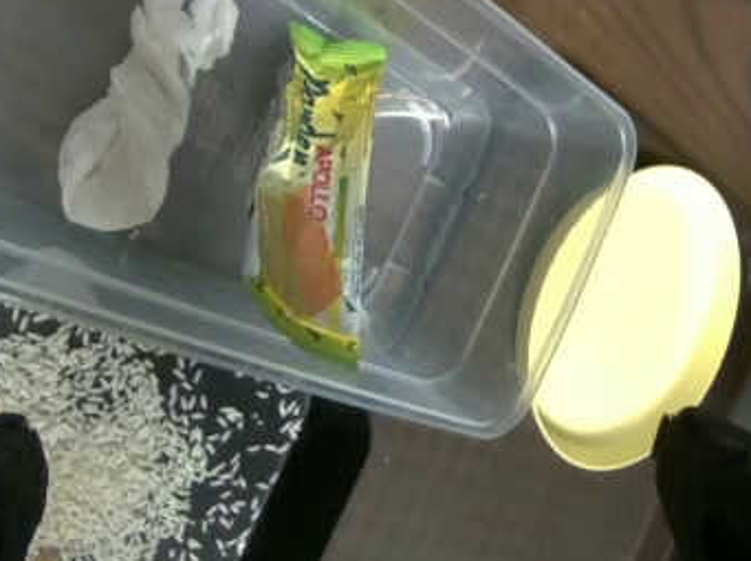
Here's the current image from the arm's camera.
<question>How much approach distance remains between the fingertips and the white tissue?</question>
<answer>roughly 15.9 cm</answer>
<question>gripper to the white tissue: go left or go right?</question>
<answer>left</answer>
